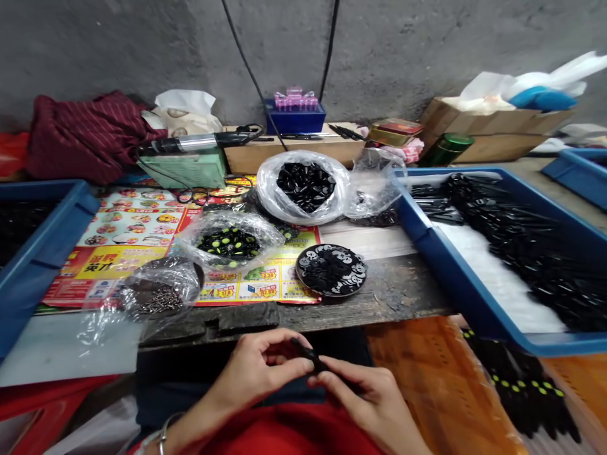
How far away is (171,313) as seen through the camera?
27.4 cm

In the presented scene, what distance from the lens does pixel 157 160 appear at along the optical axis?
0.376 m

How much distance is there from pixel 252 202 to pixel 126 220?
26.4cm

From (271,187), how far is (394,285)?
0.313m

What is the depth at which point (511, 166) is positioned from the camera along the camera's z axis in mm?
636

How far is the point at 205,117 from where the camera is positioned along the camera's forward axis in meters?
0.428

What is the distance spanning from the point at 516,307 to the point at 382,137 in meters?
0.532

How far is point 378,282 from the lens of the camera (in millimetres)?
357

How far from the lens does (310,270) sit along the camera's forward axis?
1.092ft

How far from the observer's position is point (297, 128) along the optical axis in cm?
45.9

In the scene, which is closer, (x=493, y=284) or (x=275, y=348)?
(x=275, y=348)

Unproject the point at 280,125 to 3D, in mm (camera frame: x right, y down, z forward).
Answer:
(-53, -305, 439)

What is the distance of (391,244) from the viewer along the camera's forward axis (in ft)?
1.367

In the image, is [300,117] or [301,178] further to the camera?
[300,117]

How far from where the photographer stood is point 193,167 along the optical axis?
398 millimetres

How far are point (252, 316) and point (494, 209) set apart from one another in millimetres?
514

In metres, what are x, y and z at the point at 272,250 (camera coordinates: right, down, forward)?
(-0.055, 0.052, 0.343)

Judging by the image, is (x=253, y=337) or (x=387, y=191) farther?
(x=387, y=191)

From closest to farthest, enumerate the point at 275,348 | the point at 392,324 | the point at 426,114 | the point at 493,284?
the point at 275,348 < the point at 493,284 < the point at 426,114 < the point at 392,324

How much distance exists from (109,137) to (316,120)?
41.7 cm

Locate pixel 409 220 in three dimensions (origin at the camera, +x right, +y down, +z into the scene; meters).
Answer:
(0.206, -0.019, 0.408)

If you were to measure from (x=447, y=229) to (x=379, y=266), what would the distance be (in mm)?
197

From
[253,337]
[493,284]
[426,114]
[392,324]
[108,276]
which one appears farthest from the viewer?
[392,324]
